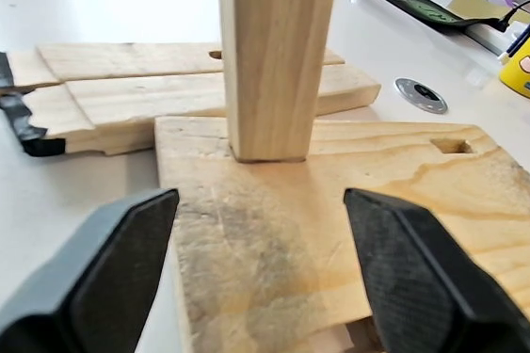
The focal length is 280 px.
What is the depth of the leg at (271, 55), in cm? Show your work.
Actual size ≈ 3.8 cm
Endpoints: (222, 55), (324, 55)
Size in pixels = 324 - 222 = 102 px
Distance from the camera = focal length · actual size / size in pixels = 280 · 3.8 / 102 = 10.4 cm
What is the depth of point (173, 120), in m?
0.135
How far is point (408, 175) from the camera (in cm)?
15.4
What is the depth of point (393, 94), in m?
0.281
